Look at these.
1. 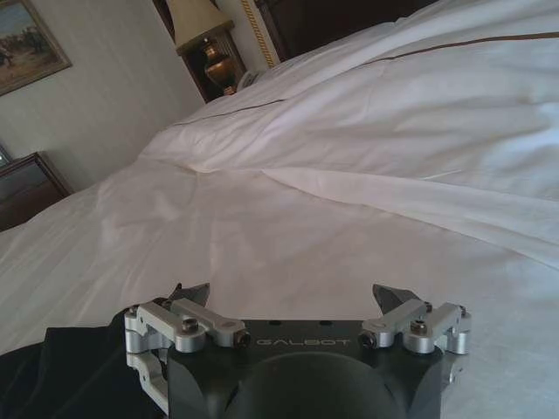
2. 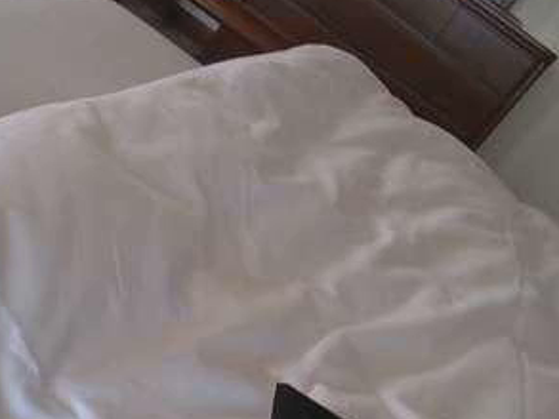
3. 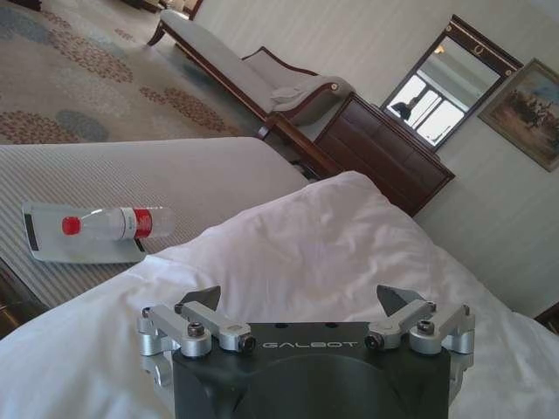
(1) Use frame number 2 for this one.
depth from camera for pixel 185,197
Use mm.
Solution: 586 mm
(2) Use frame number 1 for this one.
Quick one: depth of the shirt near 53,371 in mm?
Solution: 327 mm
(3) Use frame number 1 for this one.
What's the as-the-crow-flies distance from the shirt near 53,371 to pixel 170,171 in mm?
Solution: 633 mm
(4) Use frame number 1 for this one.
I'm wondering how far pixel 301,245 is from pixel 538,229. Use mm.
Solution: 189 mm
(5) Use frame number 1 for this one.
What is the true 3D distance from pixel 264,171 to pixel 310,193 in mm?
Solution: 133 mm
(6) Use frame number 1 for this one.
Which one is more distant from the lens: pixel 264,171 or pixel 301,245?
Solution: pixel 264,171
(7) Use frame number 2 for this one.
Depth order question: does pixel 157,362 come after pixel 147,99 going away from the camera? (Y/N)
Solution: N
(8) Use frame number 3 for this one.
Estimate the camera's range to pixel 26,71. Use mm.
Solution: 1742 mm
